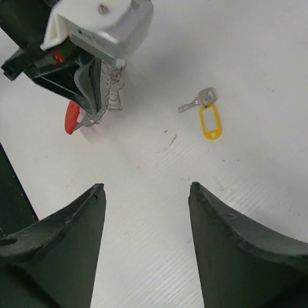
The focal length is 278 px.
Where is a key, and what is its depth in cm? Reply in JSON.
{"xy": [199, 100], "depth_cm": 36.1}
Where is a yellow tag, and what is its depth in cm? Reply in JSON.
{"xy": [210, 122], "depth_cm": 34.9}
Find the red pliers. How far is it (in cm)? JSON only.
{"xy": [95, 114], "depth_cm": 31.7}
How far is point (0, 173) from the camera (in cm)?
47.8
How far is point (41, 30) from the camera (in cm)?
21.1
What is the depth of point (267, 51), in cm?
34.2
